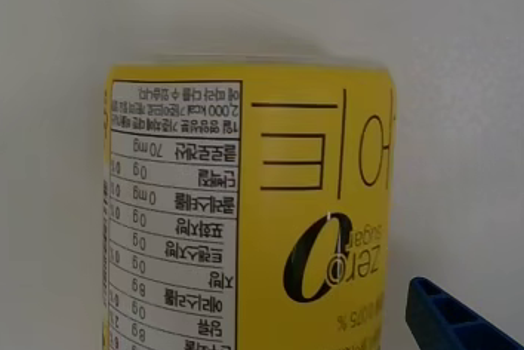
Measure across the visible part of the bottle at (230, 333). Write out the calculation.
Real span: about 5.9 cm
Endpoints: (103, 332), (380, 335)
Span in pixels = sqrt((380 - 103)^2 + (335 - 332)^2) = 277 px
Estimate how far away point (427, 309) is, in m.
0.13
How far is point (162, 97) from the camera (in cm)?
10.7
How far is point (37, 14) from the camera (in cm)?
16.5
